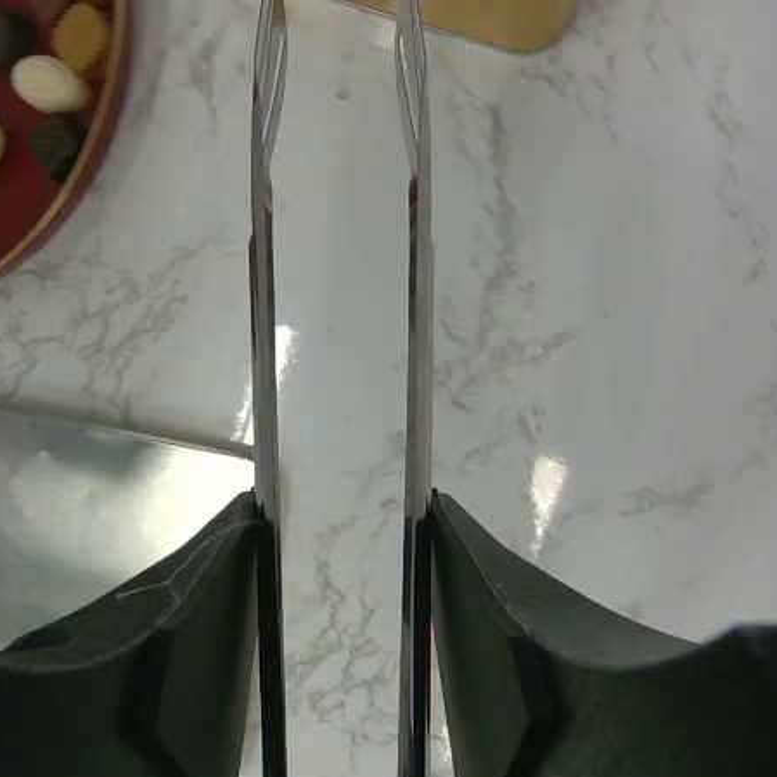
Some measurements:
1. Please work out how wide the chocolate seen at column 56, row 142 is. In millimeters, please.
26 millimeters
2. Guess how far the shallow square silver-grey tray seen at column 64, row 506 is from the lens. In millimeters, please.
371 millimeters
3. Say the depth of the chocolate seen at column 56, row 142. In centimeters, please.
33.4 centimeters
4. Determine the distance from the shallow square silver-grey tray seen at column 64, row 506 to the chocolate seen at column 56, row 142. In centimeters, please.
19.0 centimeters
